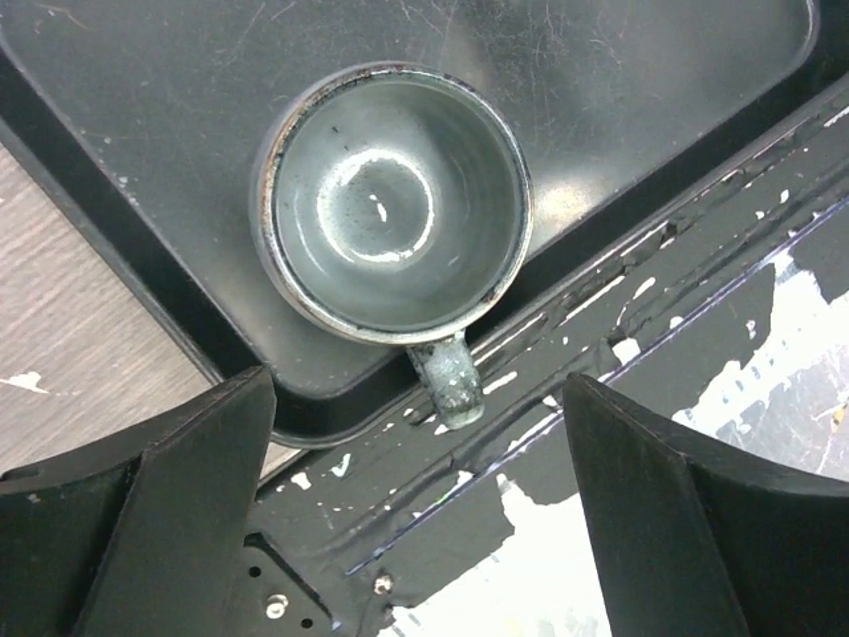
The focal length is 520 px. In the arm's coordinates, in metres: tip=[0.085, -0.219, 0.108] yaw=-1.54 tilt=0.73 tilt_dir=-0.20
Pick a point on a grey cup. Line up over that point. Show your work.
Grey cup: pixel (393, 202)
Spot straight below the gripper: (401, 356)
Offset right in the image ≈ 0.007 m
Offset up in the image ≈ 0.054 m
Image right, in the arm's axes = (cos(yaw), sin(yaw)) = (cos(-1.54), sin(-1.54)) = (0.031, -1.000)
Image up, in the arm's axes = (-sin(yaw), cos(yaw)) = (1.000, 0.031)
Move = offset right * image right + offset up * image up = 0.007 * (0.031, -1.000) + 0.054 * (1.000, 0.031) = (0.054, -0.005) m
New position = tip + move = (0.085, -0.219) + (0.054, -0.005) = (0.139, -0.224) m
Length of the move = sqrt(0.054^2 + (-0.005)^2) = 0.054 m
Lined up before the move (within 0.02 m)? 0.054 >= 0.02, so no
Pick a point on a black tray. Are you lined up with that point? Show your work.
Black tray: pixel (139, 106)
Spot straight below the gripper: (401, 356)
Offset right in the image ≈ -0.095 m
Offset up in the image ≈ 0.090 m
Image right, in the arm's axes = (cos(yaw), sin(yaw)) = (cos(-1.54), sin(-1.54)) = (0.031, -1.000)
Image up, in the arm's axes = (-sin(yaw), cos(yaw)) = (1.000, 0.031)
Move = offset right * image right + offset up * image up = -0.095 * (0.031, -1.000) + 0.090 * (1.000, 0.031) = (0.087, 0.098) m
New position = tip + move = (0.085, -0.219) + (0.087, 0.098) = (0.172, -0.121) m
Length of the move = sqrt(0.087^2 + 0.098^2) = 0.131 m
Lined up (within 0.02 m)? 0.131 >= 0.02, so no
